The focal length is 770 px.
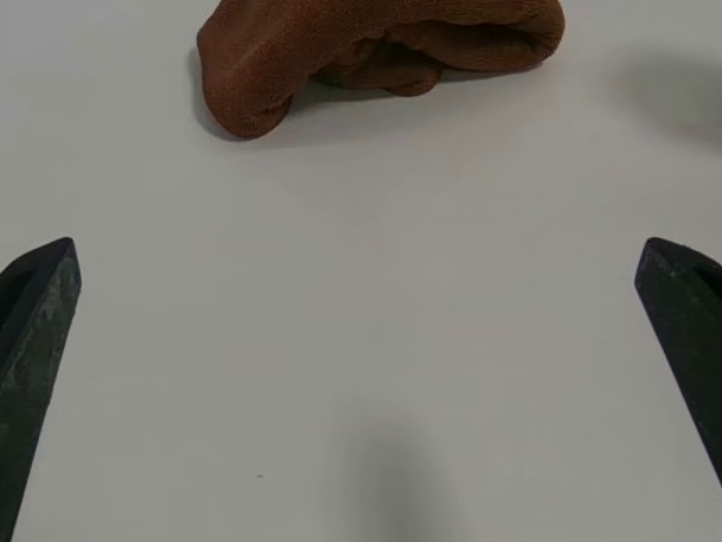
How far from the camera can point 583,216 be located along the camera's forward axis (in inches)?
10.17

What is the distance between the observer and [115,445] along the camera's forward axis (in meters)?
0.199

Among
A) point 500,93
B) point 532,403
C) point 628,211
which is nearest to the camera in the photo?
point 532,403

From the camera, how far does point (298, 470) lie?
19.4 cm

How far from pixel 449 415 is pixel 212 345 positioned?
0.071 metres

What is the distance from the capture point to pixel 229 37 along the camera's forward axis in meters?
0.302

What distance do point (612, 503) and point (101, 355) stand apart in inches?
5.66

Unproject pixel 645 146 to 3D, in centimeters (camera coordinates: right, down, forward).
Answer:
(10.1, -4.5, 28.4)

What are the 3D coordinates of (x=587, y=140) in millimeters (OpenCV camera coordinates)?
(82, -47, 287)

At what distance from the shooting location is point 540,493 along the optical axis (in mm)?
189

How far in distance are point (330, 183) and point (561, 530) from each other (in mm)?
141

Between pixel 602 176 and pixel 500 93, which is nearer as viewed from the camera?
pixel 602 176

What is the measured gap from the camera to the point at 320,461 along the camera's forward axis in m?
0.195

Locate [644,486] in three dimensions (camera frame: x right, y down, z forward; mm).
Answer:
(68, 52, 190)

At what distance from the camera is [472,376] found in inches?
8.41

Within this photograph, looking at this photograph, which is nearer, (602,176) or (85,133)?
(602,176)

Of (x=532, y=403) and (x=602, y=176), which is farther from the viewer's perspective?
(x=602, y=176)

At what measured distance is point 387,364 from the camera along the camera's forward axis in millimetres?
217

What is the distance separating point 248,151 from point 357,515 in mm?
152

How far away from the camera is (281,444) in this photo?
19.9cm

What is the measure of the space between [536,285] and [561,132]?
0.080 meters

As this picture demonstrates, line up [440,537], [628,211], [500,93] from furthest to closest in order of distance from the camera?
[500,93] > [628,211] > [440,537]

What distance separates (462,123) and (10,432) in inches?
9.25
